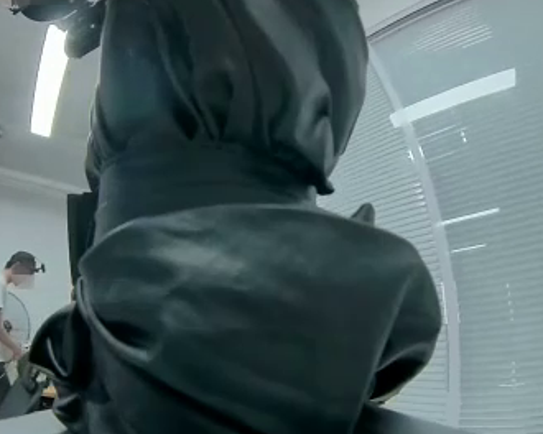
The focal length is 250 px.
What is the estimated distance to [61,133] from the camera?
2.232 metres

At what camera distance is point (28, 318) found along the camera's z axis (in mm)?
1658

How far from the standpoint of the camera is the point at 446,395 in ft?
1.576

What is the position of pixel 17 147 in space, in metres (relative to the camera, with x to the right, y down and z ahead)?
(-2.725, -0.970, 1.968)

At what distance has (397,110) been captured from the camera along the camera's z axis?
2.781 ft

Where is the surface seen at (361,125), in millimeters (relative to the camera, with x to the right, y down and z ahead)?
(332, -342, 932)

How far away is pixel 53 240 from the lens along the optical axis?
214.1cm

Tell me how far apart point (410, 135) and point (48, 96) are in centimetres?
211.1

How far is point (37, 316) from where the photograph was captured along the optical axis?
5.712ft

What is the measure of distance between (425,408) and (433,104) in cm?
90.1

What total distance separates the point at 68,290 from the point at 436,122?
318.5 cm

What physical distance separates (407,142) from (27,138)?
131.74 inches

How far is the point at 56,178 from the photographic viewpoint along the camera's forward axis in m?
2.300

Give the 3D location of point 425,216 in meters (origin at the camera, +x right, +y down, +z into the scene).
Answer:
(0.444, -0.017, 0.695)

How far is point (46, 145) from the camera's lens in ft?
7.308

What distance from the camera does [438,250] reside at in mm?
641
